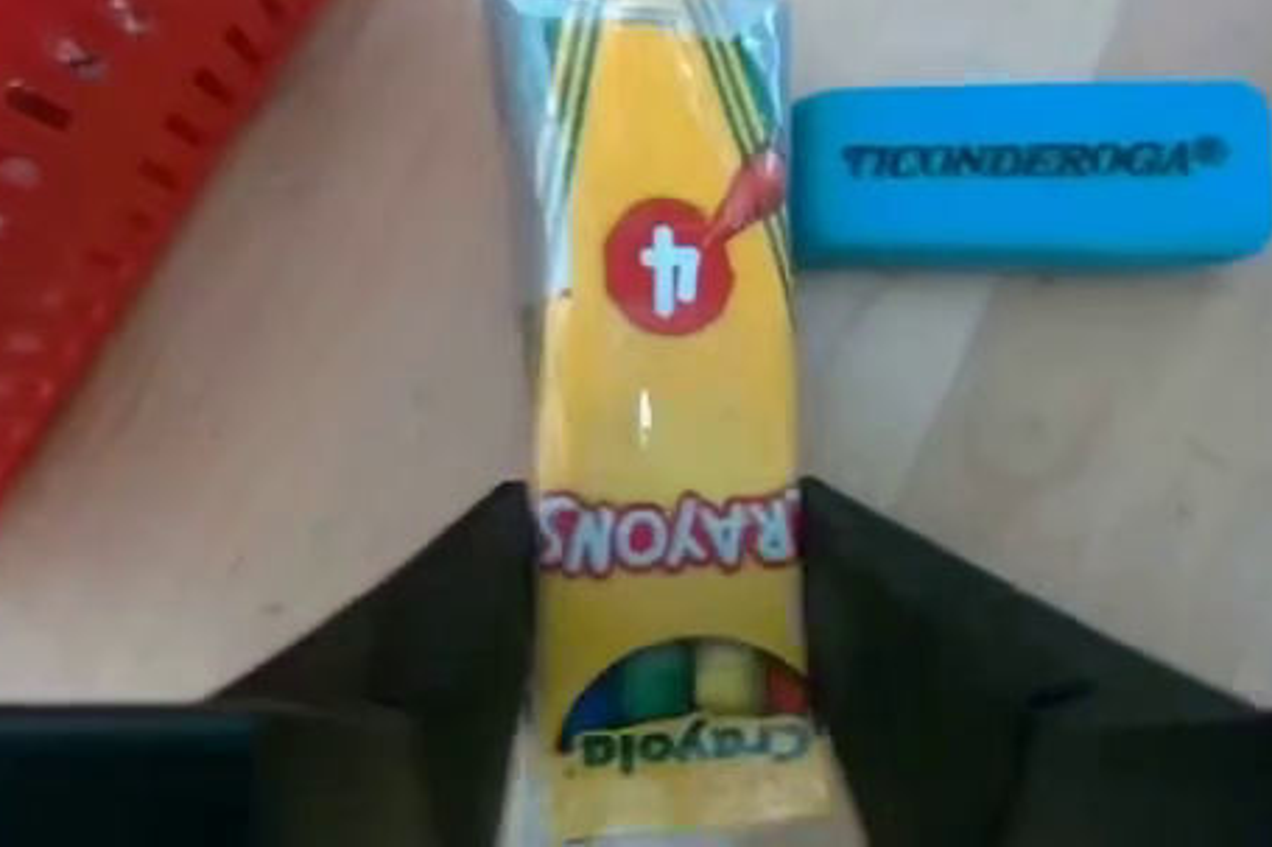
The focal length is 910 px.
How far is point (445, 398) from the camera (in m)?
0.12
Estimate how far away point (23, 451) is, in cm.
12.6
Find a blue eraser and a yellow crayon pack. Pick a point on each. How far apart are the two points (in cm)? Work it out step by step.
Blue eraser: at (1032, 171), depth ≈ 10.1 cm
Yellow crayon pack: at (663, 373), depth ≈ 9.0 cm
Gap in the image plane ≈ 4.8 cm
Depth gap = 10.1 − 9.0 = 1.1 cm
Total distance = √(gap in the image plane² + depth gap²) = √(4.8² + 1.1²) = 4.9 cm
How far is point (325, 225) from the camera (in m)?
0.13
